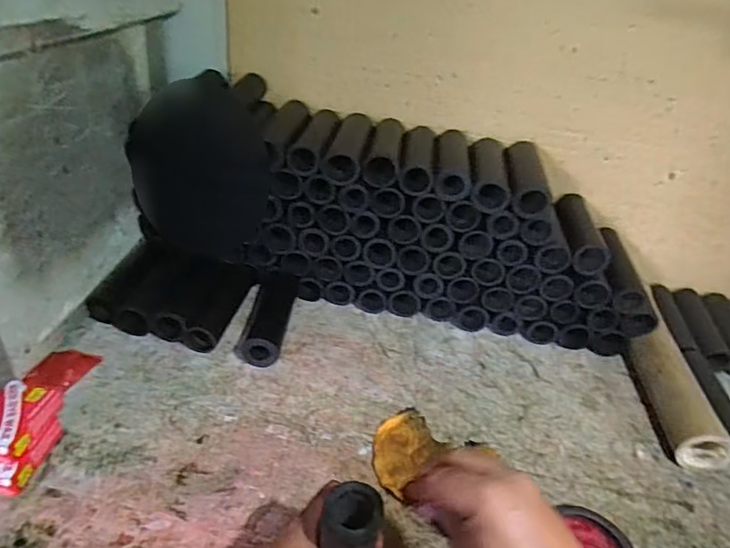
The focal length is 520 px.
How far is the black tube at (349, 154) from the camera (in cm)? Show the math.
Opposite edges: (357, 113), (336, 185)
Real span ≈ 12.2 cm
Apparent span = √((357 − 336)² + (185 − 113)²) = 75 px
Distance from the camera = focal length × real span / apparent span = 520 × 12.2 / 75 = 84.6 cm
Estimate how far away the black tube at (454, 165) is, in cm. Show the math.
Opposite edges: (452, 130), (452, 201)
Real span ≈ 11.7 cm
Apparent span = 201 − 130 = 71 px
Distance from the camera = focal length × real span / apparent span = 520 × 11.7 / 71 = 85.7 cm
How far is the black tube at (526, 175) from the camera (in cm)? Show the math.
Opposite edges: (524, 141), (534, 217)
Real span ≈ 12.4 cm
Apparent span = √((534 − 524)² + (217 − 141)²) = 77 px
Distance from the camera = focal length × real span / apparent span = 520 × 12.4 / 77 = 83.7 cm
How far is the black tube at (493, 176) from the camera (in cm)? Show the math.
Opposite edges: (489, 138), (490, 214)
Real span ≈ 12.5 cm
Apparent span = √((490 − 489)² + (214 − 138)²) = 76 px
Distance from the camera = focal length × real span / apparent span = 520 × 12.5 / 76 = 85.5 cm
